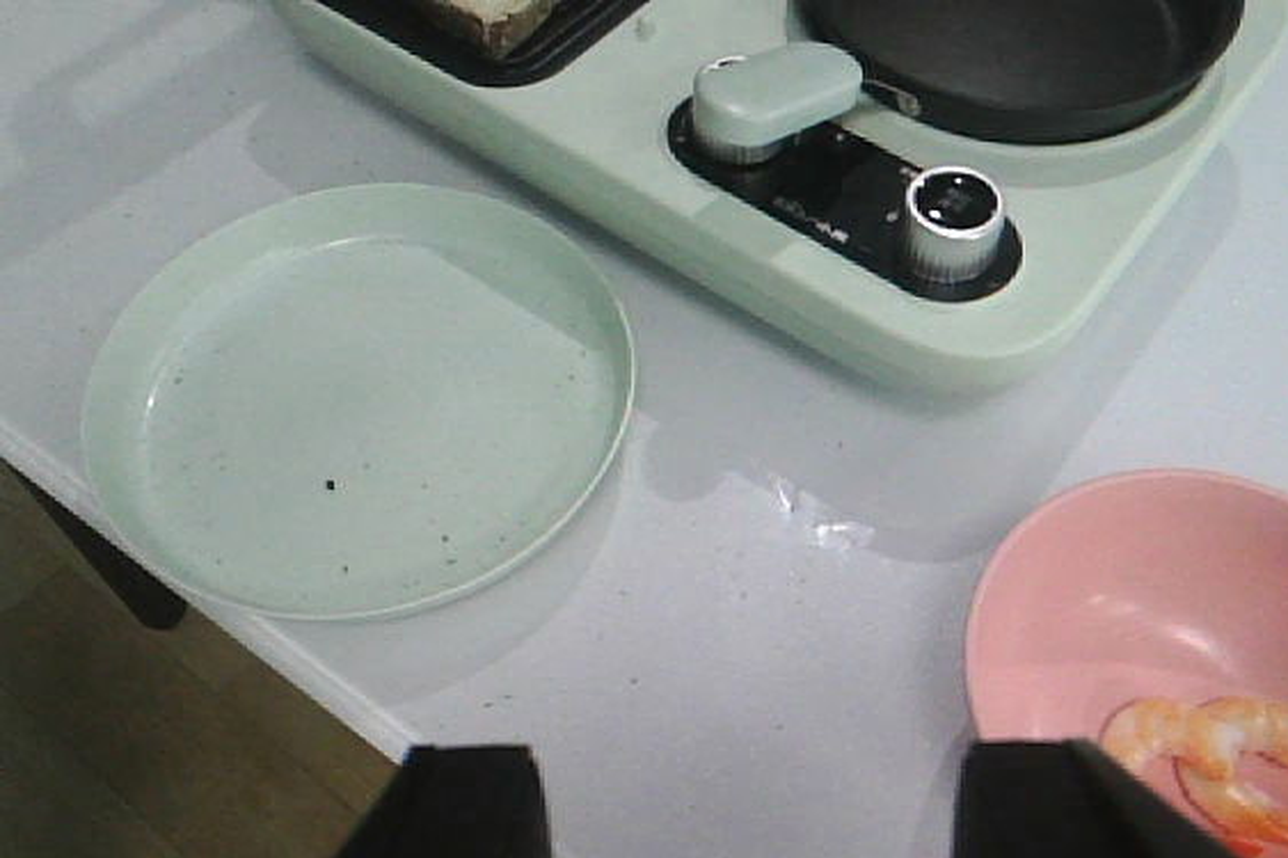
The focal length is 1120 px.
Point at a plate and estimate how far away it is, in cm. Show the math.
Position in the image: (358, 401)
Edge pixels: (84, 421), (631, 382)
Size in pixels = √((631 − 84)² + (421 − 382)²) = 548 px
Real size ≈ 18.2 cm
Distance from the camera = focal length × real size / size in pixels = 1120 × 18.2 / 548 = 37.2 cm
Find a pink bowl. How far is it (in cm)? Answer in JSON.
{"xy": [1181, 584], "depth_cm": 35.0}
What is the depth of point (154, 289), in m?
0.406
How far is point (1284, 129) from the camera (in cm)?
49.6
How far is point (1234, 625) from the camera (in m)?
0.350
